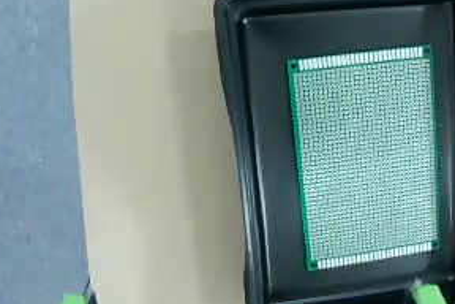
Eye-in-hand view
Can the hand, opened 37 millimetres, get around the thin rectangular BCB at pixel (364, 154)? no
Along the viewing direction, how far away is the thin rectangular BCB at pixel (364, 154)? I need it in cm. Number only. 30.5
